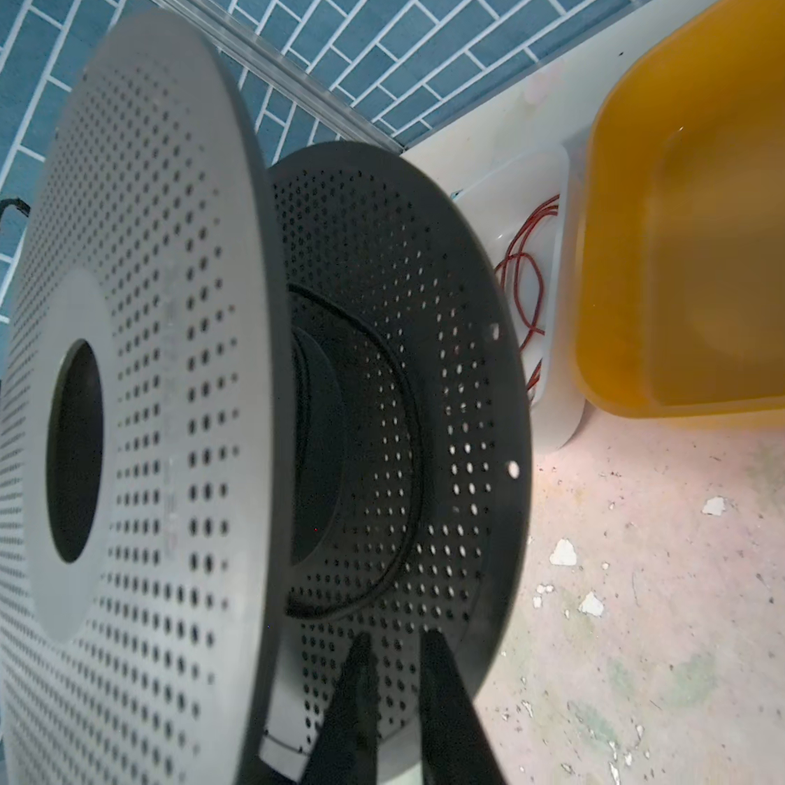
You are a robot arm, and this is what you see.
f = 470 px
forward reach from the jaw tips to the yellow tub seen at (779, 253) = 215 mm.
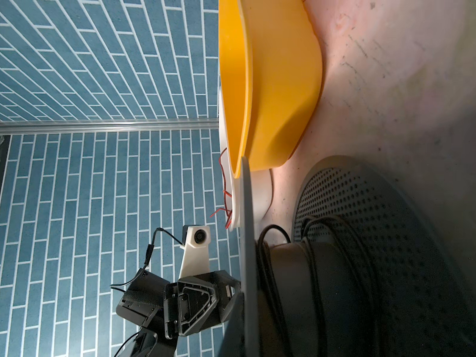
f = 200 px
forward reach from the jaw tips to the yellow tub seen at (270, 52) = 99 mm.
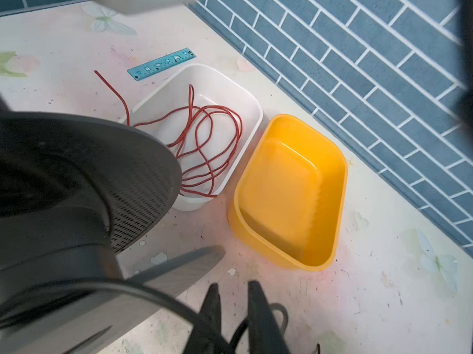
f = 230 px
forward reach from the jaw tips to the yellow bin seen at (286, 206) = 272 mm.
